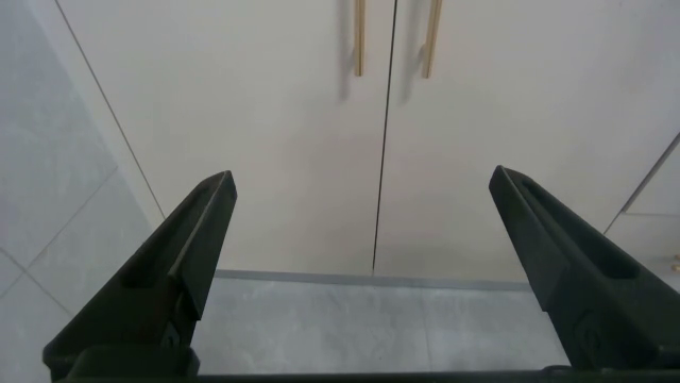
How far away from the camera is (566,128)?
423 millimetres

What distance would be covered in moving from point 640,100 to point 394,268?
1.415ft

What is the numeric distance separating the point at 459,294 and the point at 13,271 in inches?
28.83

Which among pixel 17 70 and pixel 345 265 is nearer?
pixel 17 70

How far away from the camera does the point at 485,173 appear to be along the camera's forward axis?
0.484 metres

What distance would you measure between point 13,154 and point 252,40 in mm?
290

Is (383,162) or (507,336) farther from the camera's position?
(507,336)

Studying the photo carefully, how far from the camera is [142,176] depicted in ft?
1.750

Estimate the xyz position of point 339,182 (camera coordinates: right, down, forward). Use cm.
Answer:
(0.3, -2.1, 51.4)

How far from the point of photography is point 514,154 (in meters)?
0.457

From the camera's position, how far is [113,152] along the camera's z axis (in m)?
0.508

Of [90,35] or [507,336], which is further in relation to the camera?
[507,336]

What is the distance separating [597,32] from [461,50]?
13.6cm

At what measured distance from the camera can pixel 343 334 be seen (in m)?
0.683

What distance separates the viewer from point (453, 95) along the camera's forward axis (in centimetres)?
40.7

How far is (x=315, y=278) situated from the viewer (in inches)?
29.35

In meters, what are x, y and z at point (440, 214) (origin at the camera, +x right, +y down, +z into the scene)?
(0.162, 0.027, 0.543)

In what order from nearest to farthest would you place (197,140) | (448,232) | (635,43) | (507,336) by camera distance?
(635,43) → (197,140) → (448,232) → (507,336)

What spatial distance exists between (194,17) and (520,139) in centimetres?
41.4

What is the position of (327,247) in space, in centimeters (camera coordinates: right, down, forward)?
(-1.8, 9.0, 61.9)

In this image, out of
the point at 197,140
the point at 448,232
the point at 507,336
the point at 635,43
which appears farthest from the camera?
the point at 507,336

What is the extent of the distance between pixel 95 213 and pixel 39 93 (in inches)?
6.71

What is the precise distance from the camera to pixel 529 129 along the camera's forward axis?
0.428m
